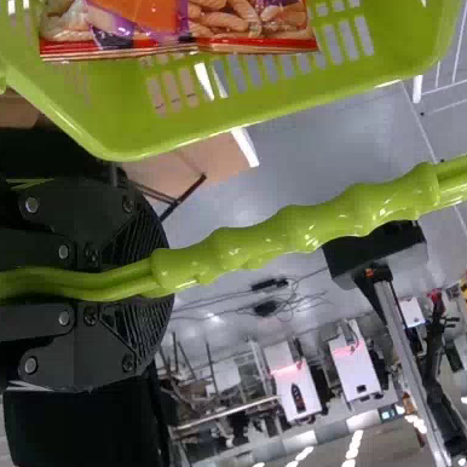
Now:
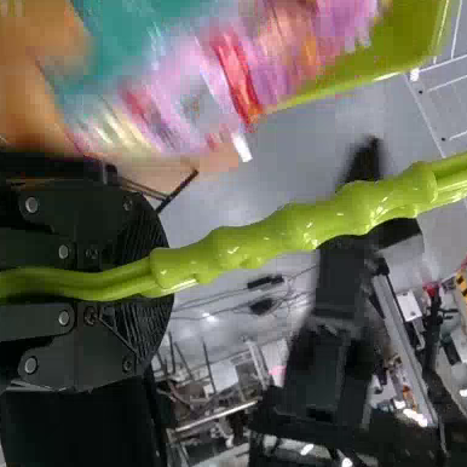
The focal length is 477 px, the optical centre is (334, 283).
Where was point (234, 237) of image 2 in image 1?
moved
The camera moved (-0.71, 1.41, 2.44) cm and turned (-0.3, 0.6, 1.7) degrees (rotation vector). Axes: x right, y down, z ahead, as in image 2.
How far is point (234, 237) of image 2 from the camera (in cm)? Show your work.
Match in image 1: it moved, so can't triangulate
Estimated depth ≈ 15.4 cm
